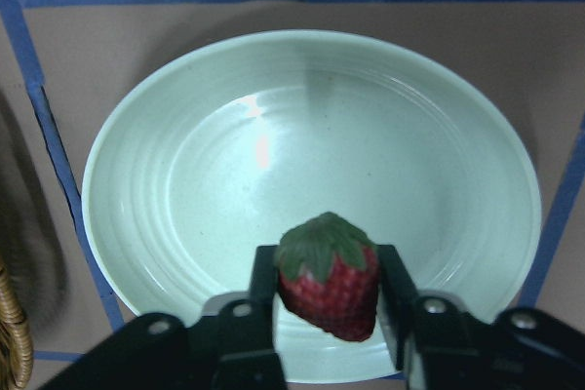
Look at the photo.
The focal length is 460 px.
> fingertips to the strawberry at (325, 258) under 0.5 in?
nope
